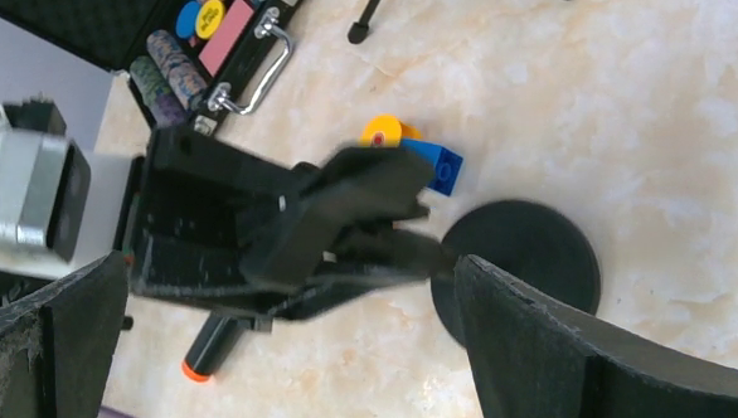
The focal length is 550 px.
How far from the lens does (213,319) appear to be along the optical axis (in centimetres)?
50.8

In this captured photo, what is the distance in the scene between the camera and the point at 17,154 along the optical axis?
0.176 meters

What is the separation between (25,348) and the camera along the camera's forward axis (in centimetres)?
8.7

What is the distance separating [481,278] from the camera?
13.3 centimetres

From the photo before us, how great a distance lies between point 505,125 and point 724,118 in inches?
5.06

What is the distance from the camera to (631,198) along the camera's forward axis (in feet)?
1.139

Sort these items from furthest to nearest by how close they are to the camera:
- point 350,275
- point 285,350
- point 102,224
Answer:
point 285,350, point 350,275, point 102,224

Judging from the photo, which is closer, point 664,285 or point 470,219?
point 664,285

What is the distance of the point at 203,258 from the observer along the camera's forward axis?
0.736 feet

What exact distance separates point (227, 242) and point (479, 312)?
0.136m

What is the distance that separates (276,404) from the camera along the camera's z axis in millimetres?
481

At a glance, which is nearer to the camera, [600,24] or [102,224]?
[102,224]

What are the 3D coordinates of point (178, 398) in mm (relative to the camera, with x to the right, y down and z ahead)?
(-204, 203, 567)

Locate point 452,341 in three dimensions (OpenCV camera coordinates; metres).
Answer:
(0.057, 0.093, 0.396)

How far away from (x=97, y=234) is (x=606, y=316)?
287 millimetres

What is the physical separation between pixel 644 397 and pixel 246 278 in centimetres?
17.0

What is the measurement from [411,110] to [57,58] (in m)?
0.655

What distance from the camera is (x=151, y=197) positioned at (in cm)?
22.1

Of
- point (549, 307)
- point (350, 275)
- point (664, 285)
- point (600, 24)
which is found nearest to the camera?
point (549, 307)

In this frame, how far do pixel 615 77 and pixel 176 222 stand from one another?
0.962ft

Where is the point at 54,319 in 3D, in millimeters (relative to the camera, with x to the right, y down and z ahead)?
(-59, 21, 97)

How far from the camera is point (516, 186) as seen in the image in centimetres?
39.2

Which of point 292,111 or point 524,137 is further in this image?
point 292,111
